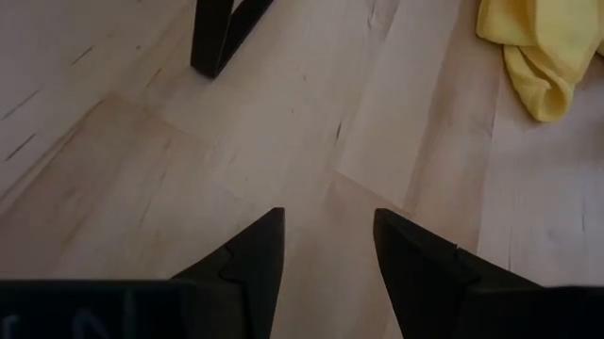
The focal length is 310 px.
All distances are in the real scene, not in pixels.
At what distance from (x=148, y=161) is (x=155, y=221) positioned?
21mm

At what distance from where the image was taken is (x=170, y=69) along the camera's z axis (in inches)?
4.77

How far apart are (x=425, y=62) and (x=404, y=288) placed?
0.150 m

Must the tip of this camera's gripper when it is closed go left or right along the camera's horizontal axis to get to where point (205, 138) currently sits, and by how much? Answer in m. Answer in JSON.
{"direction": "left", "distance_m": 0.048}

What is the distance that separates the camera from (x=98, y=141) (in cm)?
10.2

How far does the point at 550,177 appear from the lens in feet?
0.643

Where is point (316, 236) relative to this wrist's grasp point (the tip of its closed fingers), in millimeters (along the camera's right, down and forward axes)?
(-5, 7, 13)

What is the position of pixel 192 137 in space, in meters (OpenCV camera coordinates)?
(-0.042, -0.013, 0.115)

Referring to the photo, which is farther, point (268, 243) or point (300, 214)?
point (300, 214)

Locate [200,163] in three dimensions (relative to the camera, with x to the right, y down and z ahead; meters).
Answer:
(-0.038, -0.003, 0.113)

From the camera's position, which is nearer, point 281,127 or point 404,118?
point 281,127

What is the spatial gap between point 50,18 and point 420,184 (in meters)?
0.168

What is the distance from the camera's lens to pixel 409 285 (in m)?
0.078

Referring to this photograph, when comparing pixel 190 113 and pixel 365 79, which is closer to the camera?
pixel 190 113

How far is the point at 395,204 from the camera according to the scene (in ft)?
0.468

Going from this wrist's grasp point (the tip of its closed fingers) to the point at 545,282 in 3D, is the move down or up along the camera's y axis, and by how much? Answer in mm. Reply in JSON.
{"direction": "down", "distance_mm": 42}

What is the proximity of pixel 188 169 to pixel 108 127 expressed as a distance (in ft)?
0.099

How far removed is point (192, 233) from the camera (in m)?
0.104

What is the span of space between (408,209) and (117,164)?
121mm

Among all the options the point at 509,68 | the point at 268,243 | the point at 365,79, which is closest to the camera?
the point at 268,243

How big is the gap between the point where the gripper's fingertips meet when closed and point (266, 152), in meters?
0.040

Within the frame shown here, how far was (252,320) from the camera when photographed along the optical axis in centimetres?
6.6

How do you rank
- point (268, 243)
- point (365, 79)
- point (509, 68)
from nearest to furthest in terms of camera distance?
point (268, 243), point (365, 79), point (509, 68)

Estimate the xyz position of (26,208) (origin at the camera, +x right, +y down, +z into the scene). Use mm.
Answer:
(-82, 11, 89)

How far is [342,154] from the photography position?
0.140 m

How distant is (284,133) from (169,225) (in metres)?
0.058

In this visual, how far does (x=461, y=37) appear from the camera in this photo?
0.210 metres
